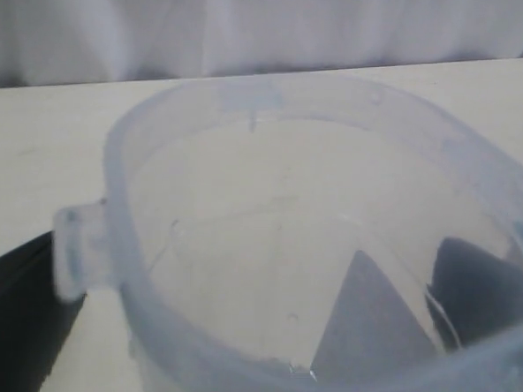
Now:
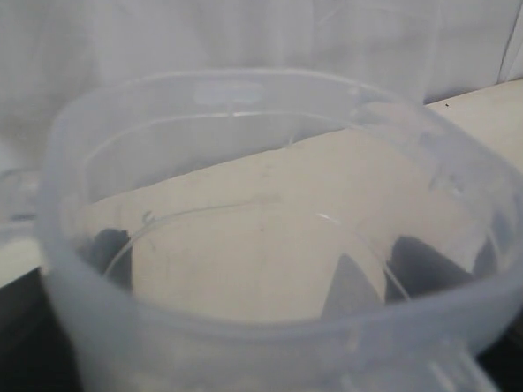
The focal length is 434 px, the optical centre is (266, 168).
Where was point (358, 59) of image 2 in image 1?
out of view
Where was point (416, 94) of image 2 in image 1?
[515, 45]
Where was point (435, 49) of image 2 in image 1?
out of view
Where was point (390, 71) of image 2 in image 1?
[494, 12]
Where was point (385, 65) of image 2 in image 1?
[490, 5]
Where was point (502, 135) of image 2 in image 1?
out of view
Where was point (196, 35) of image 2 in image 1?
out of view
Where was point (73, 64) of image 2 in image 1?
out of view
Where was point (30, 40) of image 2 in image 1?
out of view
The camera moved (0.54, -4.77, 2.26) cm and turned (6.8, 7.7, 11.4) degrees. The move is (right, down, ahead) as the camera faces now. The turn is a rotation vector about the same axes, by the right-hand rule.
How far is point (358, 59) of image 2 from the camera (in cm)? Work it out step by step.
Match in image 1: out of view, so can't triangulate
Depth by eye ≈ 60.2 cm
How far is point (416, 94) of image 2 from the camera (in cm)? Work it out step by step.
Match in image 1: (515, 45)
Lens distortion: small
Corrected for the turn = (515, 45) rotated by (-6.8, -7.7, -11.4) degrees = (416, 68)
Disparity in y = 68 − 94 = -26 px
Pixels from centre = 68 − 168 = -100 px
Depth = (focal length × move down − pixels from centre × move ahead) ÷ disparity = (434 × (-4.77) − (-100) × 2.26) ÷ (-26) = (-2070.18 − (-226)) ÷ (-26) = -1844.18 ÷ (-26) = 70.9 cm
